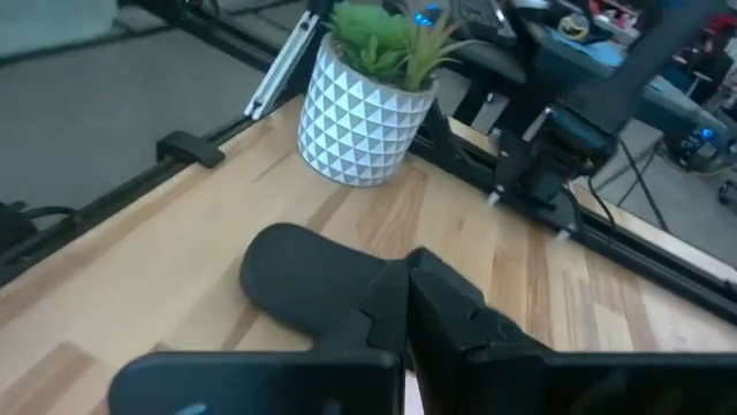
<question>What left/right and up/down correction puts the black slide at pixel 306,283 dead ahead of the jaws?</question>
<answer>About 0.06m left and 0.09m down.</answer>
<question>What left/right and up/down correction puts the white patterned pot at pixel 363,121 dead ahead of the jaws?</question>
<answer>About 0.02m left and 0.01m up.</answer>
<question>What is the remaining forward travel for the fingers to reach the black slide at pixel 306,283?</question>
<answer>Roughly 0.14m ahead of the tips.</answer>
<question>How far must I push the gripper forward so the fingertips line up with the white patterned pot at pixel 363,121?</question>
<answer>Around 0.28m to go.</answer>
